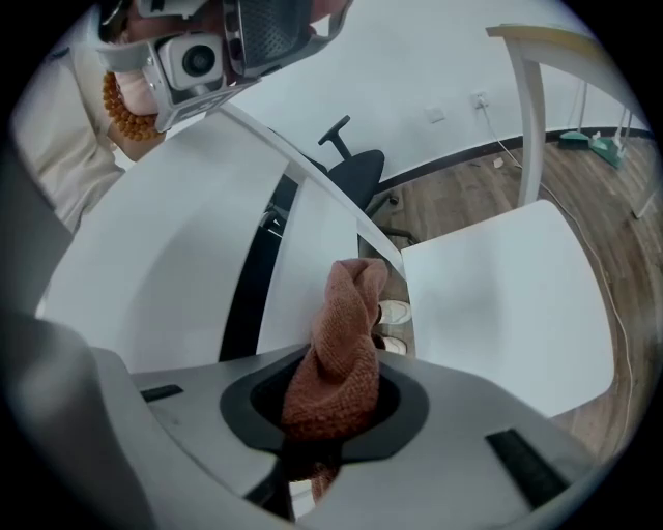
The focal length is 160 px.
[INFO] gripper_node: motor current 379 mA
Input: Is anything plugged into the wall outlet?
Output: Yes, a white cable.
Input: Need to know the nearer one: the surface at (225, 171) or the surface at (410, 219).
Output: The surface at (225, 171)
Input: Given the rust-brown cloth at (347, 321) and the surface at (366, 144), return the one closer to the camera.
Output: The rust-brown cloth at (347, 321)
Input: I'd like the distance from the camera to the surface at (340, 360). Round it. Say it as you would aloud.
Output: Eight centimetres
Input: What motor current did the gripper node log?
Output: The gripper node logged a motor current of 379 mA.
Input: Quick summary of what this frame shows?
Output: A wrist-camera view of a gripper with a reddish-brown cloth near white furniture, with a black office chair, a person's arm and a wood-look floor also in view.
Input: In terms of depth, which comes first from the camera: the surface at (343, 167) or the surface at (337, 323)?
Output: The surface at (337, 323)
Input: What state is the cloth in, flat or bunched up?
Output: It's bunched up and twisted, hanging from the gripper.
